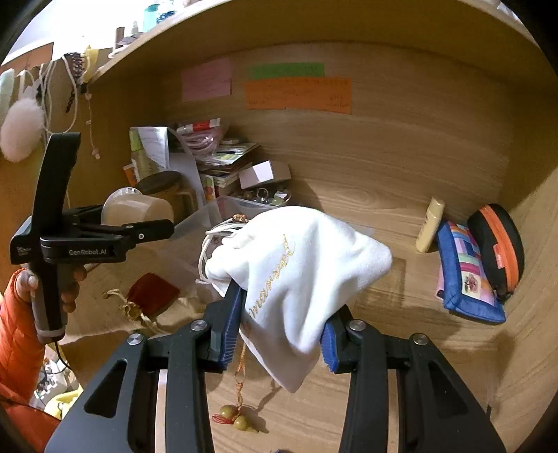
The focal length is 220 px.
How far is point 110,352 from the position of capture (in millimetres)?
187

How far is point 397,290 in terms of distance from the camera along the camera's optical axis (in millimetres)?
267

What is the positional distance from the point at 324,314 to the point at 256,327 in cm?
3.3

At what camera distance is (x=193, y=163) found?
13.16 inches

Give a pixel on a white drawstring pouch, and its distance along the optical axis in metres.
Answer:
[300, 268], 0.093 metres

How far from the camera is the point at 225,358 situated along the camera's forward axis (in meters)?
0.07

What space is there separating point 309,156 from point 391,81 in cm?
20.8

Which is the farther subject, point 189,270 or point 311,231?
point 189,270

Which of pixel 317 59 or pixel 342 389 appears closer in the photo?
pixel 342 389

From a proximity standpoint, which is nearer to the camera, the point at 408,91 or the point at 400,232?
the point at 408,91

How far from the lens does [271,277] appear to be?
3.78 inches

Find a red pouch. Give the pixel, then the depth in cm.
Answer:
(153, 293), 26.4 cm

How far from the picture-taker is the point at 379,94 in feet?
0.86

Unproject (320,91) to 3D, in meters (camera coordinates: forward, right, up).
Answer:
(0.302, 0.075, 0.238)

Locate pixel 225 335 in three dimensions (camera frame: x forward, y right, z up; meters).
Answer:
(0.073, -0.019, -0.038)

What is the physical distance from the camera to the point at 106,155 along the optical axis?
346mm

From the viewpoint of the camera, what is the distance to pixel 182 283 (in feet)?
0.88

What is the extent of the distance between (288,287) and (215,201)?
289 mm

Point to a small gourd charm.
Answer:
[237, 418]

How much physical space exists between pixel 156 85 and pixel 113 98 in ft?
0.42
